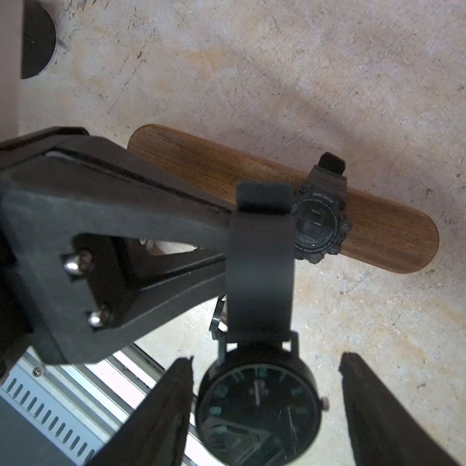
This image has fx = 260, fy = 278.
Please tell me the depth of the chunky black watch seen at (x=258, y=414) as seen from the camera.
1. 7 inches
2. 3 inches
-> 2.
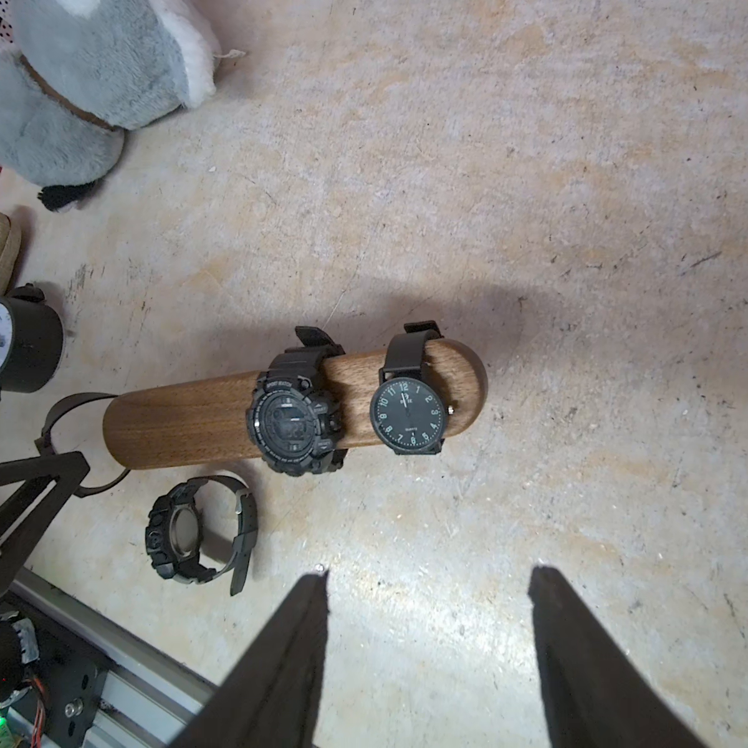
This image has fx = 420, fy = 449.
Please tell me the depth of the chunky watch seen at (x=177, y=520) as seen from the camera.
1. 12 inches
2. 8 inches
-> 1.
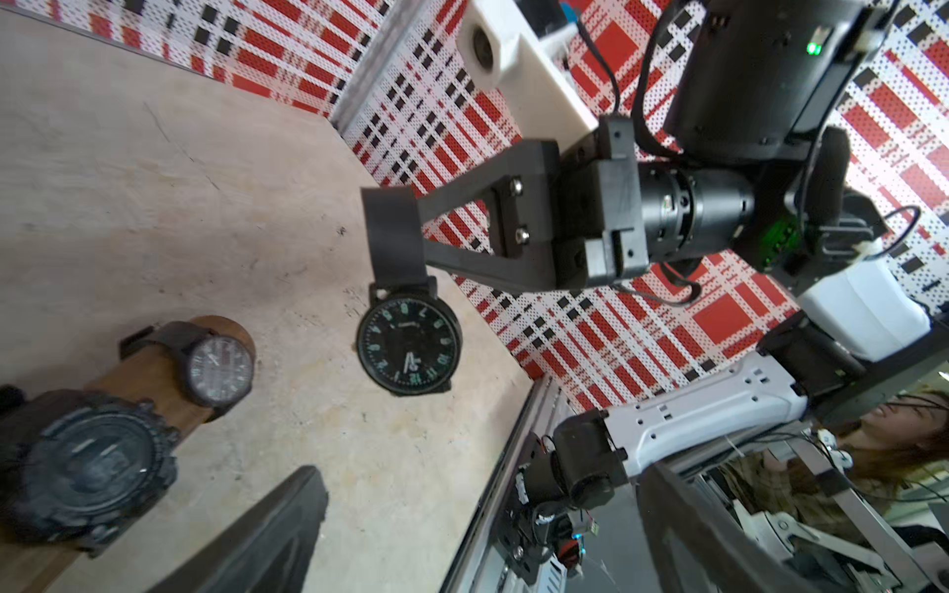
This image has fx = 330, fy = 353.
Please tell me the depth of the black watch seen at (x=212, y=357) as seen from the camera.
1. 8 inches
2. 14 inches
-> 1.
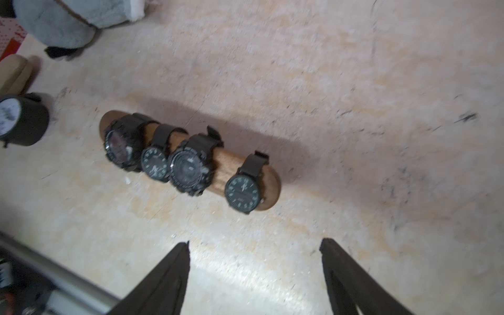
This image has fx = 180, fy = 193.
Please tell me the depth of the wooden stand seen at (x=228, y=161) as seen from the camera.
1. 4 inches
2. 8 inches
3. 15 inches
-> 2.
